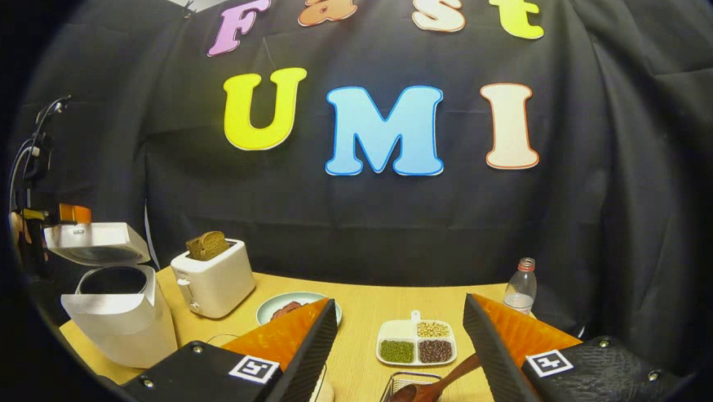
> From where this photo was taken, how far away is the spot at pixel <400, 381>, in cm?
33.8 centimeters.
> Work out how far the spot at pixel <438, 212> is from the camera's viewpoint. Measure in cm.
71.9 centimeters.
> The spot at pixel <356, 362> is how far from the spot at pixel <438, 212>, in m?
0.502 meters.
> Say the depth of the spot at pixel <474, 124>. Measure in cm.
67.5 centimeters.
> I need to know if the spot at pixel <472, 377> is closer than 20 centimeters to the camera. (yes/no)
No.
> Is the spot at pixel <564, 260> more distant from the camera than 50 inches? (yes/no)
No.
